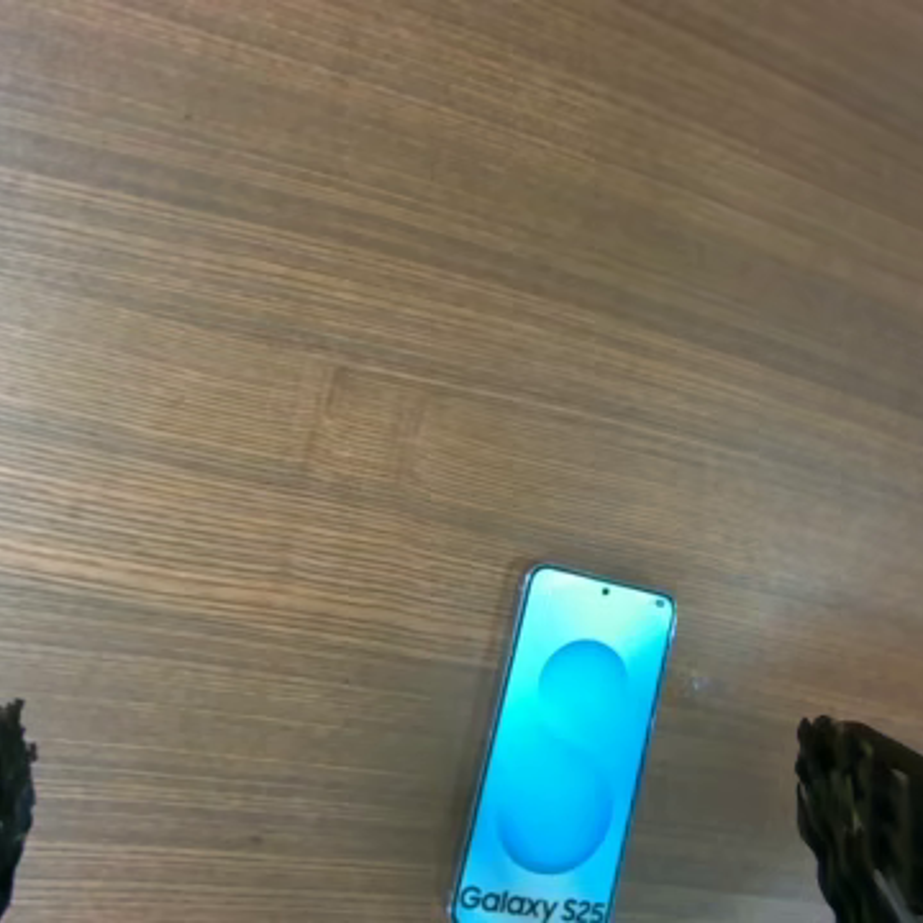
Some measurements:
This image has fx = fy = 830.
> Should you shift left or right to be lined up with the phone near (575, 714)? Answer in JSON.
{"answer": "right"}
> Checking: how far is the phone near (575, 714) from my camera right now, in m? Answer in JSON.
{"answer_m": 0.337}
